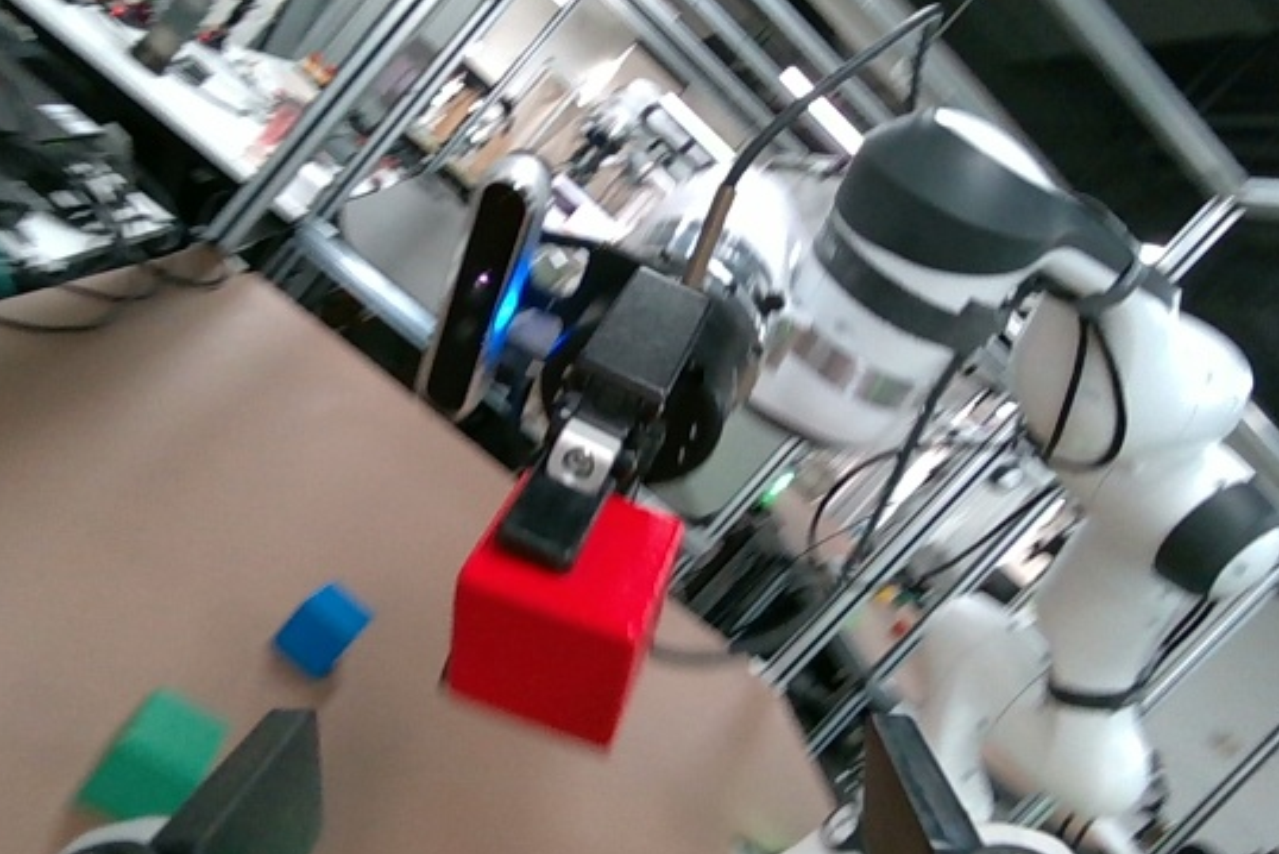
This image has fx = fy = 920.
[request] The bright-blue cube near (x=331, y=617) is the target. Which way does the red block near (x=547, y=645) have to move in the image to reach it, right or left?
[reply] left
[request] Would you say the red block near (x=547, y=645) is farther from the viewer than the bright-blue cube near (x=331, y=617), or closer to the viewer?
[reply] closer
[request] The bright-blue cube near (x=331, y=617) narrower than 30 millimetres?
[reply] no
